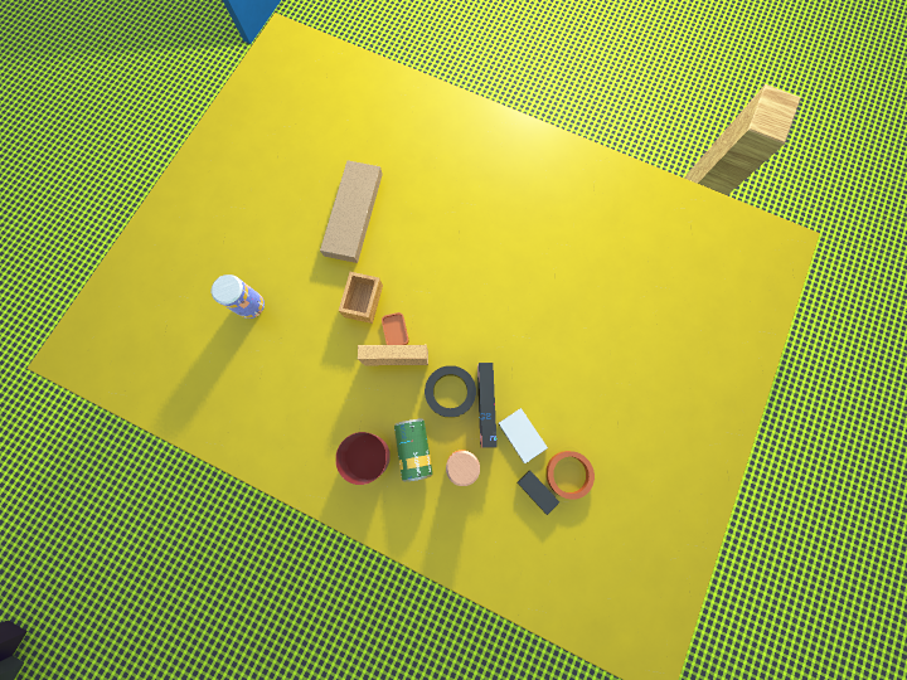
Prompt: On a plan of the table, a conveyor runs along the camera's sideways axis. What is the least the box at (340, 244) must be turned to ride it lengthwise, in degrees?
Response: 78

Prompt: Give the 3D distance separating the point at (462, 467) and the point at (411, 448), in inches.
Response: 4.9

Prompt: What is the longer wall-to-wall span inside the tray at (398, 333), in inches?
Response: 2.8

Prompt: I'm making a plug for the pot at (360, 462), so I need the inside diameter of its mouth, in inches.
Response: 4.0

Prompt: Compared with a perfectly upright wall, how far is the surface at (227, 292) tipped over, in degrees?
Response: 89

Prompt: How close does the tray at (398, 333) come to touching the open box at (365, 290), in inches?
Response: 0.8

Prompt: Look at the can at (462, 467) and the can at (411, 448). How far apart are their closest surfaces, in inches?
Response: 1.2

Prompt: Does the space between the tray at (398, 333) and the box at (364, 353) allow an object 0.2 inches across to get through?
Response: yes

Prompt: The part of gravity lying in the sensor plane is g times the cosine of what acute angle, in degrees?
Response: 77

